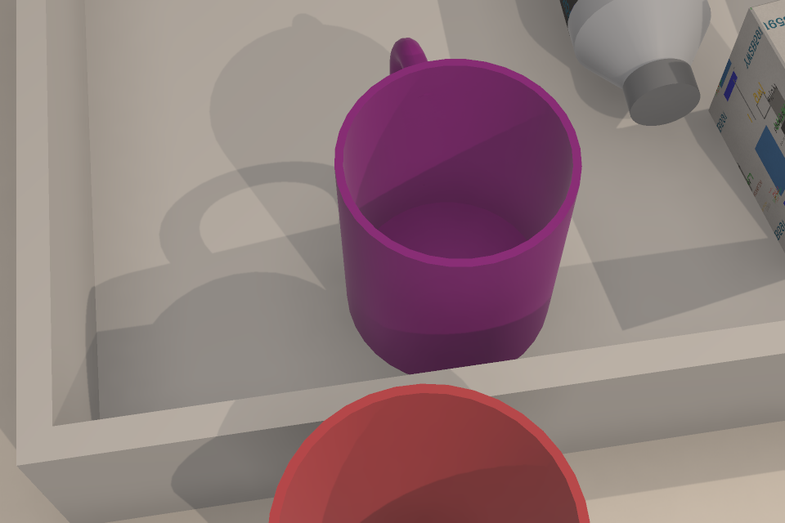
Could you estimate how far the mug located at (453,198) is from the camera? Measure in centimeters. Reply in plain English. That's 50.0 centimeters.
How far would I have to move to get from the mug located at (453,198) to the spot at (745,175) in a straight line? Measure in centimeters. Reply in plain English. roughly 12.9 centimeters
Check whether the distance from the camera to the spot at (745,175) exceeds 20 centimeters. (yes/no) Yes.
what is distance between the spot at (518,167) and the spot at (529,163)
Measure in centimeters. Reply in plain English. Somewhere around 1.0 centimeters.
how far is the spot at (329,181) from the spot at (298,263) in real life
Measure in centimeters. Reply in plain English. 4.2 centimeters
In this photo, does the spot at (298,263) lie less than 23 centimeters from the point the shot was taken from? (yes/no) No.
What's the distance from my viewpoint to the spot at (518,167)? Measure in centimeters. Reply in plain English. About 45.9 centimeters.
